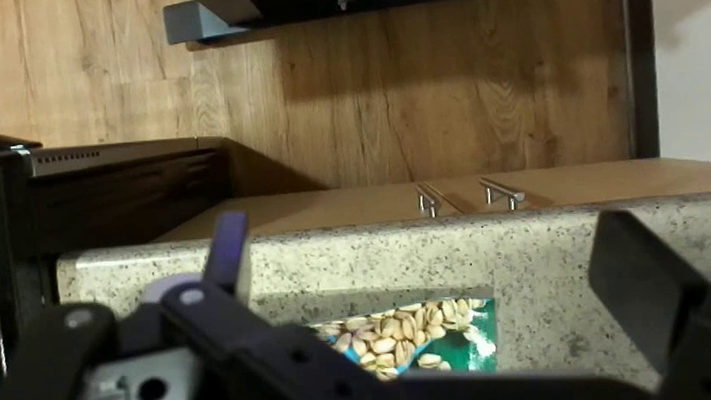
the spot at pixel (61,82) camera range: 4.2 feet
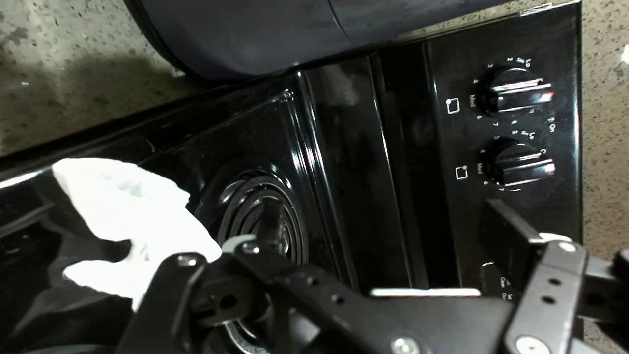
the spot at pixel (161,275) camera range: 0.3 feet
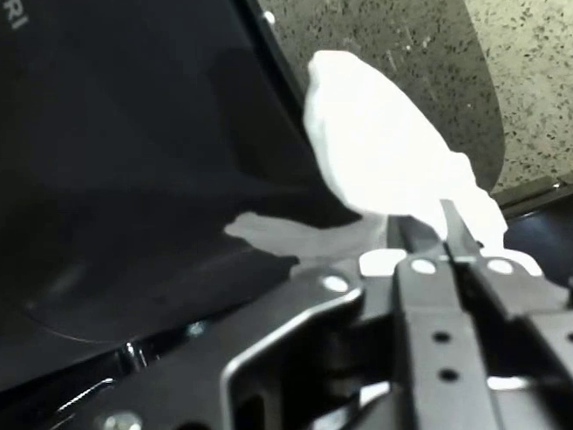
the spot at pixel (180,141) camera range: 0.6 feet
